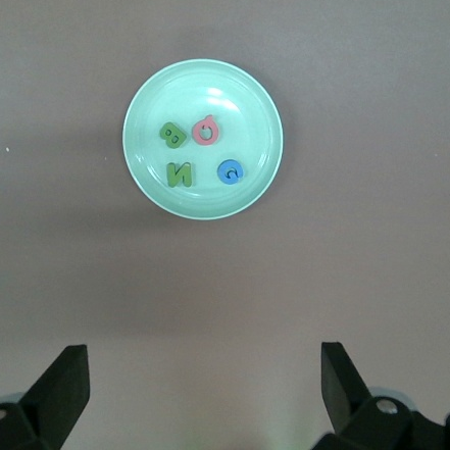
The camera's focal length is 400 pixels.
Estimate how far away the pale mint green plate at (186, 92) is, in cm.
49.4
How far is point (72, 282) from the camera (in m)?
0.573
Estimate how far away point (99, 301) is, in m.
0.582
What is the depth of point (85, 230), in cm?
55.0
